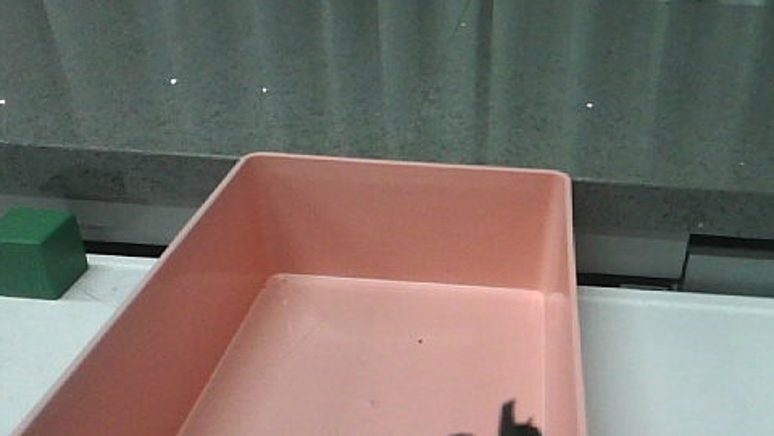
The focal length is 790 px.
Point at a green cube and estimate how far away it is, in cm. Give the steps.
Pixel: (31, 249)
Edge pixels: (32, 209), (32, 297)
Size in the image = 297 - 209 = 88 px
Physical size ~ 6.8 cm
Distance = focal length * physical size / size in the image = 790 * 6.8 / 88 = 61.0 cm
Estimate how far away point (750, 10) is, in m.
1.048
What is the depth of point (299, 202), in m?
0.595
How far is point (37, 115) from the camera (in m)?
0.651
